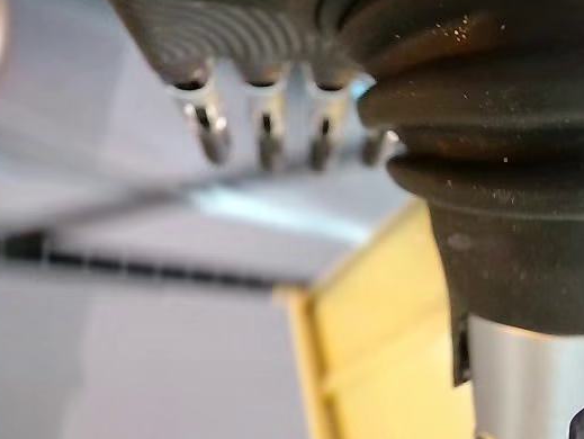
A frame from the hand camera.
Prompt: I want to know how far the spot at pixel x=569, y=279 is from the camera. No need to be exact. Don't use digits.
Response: Seven centimetres.

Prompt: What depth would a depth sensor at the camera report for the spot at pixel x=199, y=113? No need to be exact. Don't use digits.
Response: Fourteen centimetres.

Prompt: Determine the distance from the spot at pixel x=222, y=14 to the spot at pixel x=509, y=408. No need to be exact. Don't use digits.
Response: Twelve centimetres.

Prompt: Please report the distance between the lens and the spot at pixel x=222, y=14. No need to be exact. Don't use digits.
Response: Nine centimetres.

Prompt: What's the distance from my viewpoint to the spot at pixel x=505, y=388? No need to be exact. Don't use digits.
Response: Eight centimetres.

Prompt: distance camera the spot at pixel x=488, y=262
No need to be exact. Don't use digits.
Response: Seven centimetres.

